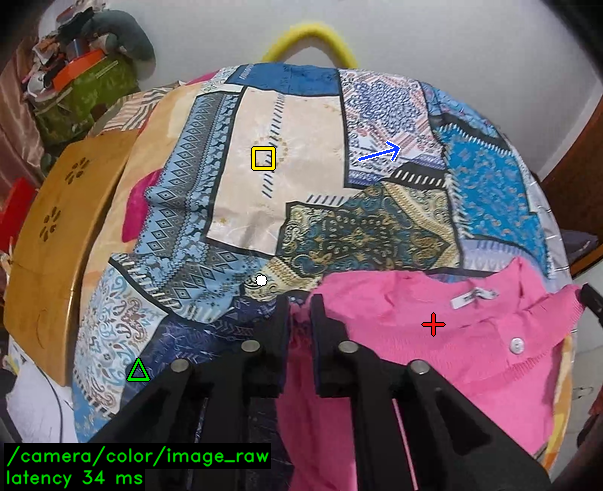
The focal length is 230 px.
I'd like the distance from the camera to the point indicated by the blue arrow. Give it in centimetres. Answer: 30.8
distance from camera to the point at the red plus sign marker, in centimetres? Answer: 16.0
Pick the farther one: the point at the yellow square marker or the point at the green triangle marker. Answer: point at the yellow square marker
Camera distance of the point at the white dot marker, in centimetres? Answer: 22.2
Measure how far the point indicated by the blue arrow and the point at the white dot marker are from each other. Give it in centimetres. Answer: 27.2
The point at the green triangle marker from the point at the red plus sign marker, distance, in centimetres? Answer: 25.8
